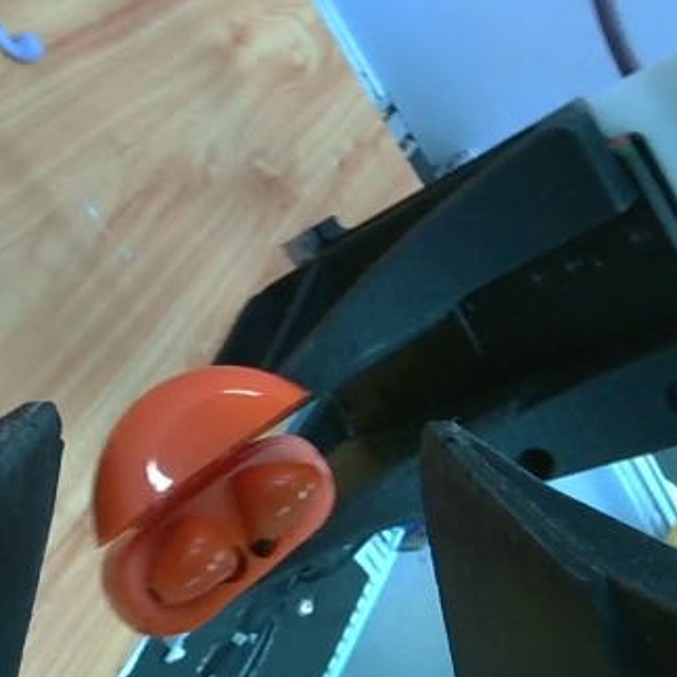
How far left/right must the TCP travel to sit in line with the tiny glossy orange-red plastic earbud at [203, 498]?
Left by 5 millimetres.

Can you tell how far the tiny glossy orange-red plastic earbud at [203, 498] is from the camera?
147 millimetres.

